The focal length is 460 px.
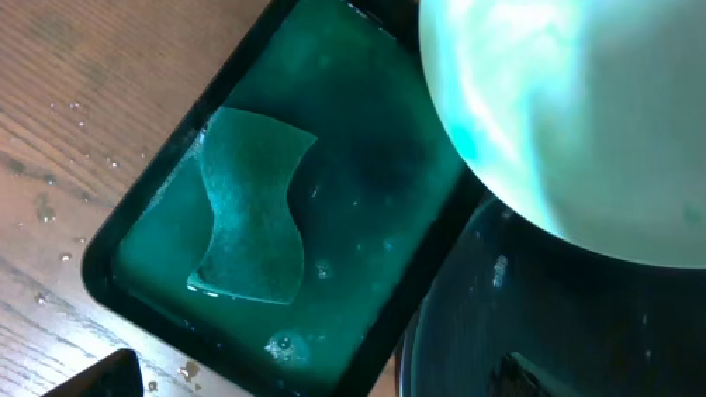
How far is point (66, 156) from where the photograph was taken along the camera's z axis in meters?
0.277

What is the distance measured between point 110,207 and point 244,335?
12.0 cm

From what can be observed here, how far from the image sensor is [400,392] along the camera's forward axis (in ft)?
1.034

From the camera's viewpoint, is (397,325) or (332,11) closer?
(397,325)

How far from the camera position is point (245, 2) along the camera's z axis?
12.73 inches

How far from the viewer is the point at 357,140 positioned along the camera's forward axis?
1.099ft

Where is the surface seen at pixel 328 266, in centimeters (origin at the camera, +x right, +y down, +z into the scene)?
(-1.8, 4.8, 31.8)

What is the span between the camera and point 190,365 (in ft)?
0.940

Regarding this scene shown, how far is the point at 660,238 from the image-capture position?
0.236 metres

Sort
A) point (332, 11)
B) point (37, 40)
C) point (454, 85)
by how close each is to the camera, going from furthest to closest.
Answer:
point (332, 11) > point (37, 40) > point (454, 85)

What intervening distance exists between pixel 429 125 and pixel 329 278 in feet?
0.450

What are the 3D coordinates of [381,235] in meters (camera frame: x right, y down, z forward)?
(0.020, 0.027, 0.332)

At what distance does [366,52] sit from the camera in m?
0.344

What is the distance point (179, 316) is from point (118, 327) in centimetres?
3.8

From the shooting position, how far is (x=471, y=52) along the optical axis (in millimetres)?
227

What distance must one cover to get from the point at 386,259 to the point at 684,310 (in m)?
0.272

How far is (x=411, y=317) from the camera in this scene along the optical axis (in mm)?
295

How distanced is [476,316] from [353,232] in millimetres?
112

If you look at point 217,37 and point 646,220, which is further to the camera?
point 217,37

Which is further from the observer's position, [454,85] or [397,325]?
[397,325]

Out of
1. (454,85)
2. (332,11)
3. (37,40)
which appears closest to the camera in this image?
(454,85)

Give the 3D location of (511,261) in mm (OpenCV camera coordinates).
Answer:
(121, 48, 359)

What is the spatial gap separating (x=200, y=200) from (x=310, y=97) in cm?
10.6
